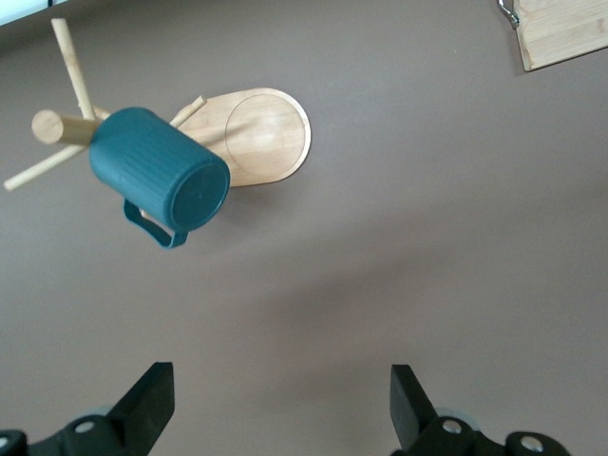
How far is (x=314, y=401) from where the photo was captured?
61.5 cm

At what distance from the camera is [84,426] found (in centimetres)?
10.3

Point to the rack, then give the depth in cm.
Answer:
(262, 133), 54.1 cm

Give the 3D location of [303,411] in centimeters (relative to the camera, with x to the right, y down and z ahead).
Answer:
(-0.6, 30.4, 62.0)

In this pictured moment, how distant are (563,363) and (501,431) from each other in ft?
0.498

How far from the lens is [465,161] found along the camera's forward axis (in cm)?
53.5

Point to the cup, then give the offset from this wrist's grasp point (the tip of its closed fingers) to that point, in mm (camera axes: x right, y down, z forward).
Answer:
(161, 180), offset (-104, -103, 126)

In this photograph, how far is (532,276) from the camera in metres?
0.558

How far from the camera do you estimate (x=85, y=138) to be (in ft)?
1.007

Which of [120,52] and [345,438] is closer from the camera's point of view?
[120,52]

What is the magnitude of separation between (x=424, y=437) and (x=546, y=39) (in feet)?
1.885

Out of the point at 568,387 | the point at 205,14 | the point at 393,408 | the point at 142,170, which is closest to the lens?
the point at 393,408

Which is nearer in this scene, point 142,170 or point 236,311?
point 142,170

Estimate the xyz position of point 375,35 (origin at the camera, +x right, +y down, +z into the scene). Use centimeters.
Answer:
(9.6, -27.6, 51.3)

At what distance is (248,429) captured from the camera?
0.633 metres

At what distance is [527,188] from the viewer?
1.760ft

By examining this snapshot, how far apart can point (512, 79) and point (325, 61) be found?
264mm

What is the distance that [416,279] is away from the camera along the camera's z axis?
569 mm

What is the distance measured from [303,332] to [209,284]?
0.559 ft
